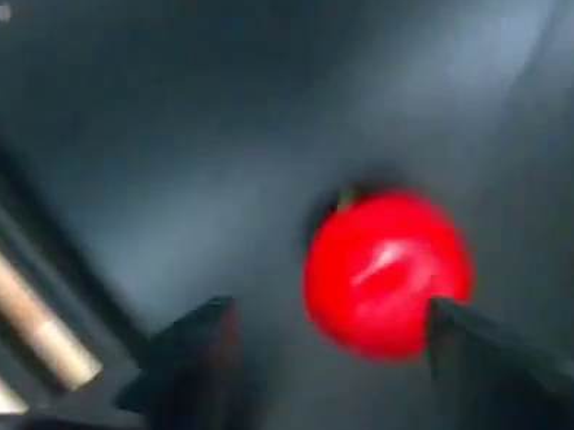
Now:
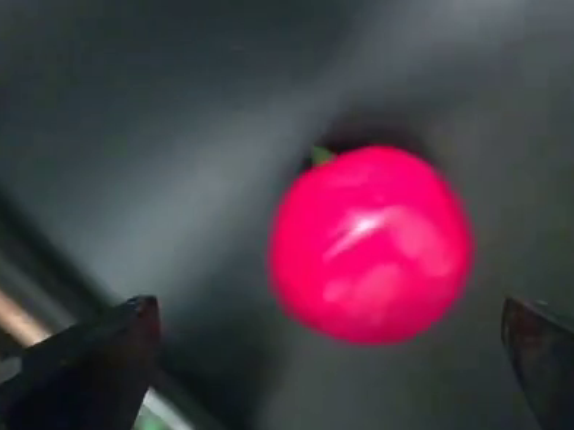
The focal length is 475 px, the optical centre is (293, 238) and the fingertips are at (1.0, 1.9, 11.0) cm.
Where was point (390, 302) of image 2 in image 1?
[406, 322]
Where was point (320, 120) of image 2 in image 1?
[341, 168]
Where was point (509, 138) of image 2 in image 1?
[499, 195]
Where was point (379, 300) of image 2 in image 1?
[397, 320]
